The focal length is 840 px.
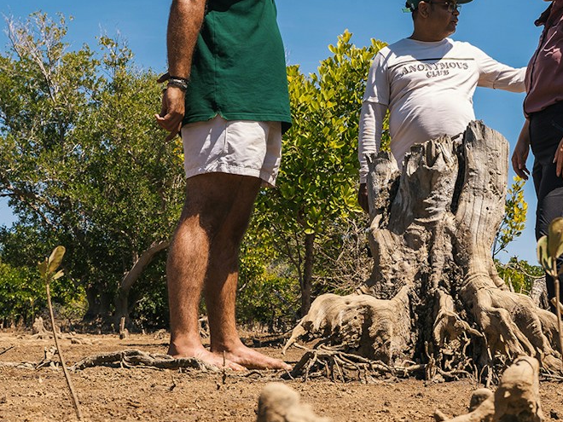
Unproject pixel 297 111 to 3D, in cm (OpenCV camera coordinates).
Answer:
(20, -122, 1019)

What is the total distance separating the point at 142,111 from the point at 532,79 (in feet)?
42.2

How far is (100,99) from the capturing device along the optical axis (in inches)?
735

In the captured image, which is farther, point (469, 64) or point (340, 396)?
point (469, 64)

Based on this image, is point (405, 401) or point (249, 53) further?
point (249, 53)

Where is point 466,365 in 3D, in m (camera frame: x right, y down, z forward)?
(0.96, 0.80, 4.30)

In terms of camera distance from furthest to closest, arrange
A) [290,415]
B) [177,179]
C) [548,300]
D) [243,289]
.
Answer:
[177,179] → [243,289] → [548,300] → [290,415]

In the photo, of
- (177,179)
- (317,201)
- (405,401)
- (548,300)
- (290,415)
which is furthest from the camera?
(177,179)

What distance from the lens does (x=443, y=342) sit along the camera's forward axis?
4.33 m

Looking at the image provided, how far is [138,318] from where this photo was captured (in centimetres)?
1687

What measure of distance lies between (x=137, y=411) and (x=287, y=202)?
7.22m

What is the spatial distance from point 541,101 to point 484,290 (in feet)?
4.04

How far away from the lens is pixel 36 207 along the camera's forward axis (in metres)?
17.6

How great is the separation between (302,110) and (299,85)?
36 cm

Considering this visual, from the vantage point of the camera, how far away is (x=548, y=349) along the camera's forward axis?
407 cm

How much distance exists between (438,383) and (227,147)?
159 cm

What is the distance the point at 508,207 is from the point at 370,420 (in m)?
7.41

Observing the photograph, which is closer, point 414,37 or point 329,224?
point 414,37

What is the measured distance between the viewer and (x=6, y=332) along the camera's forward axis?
1346 cm

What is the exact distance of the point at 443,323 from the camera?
4.27 meters

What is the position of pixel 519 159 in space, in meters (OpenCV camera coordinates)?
(1.52, -0.33, 5.27)

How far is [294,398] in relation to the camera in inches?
63.7

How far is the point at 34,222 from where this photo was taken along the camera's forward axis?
58.1 feet
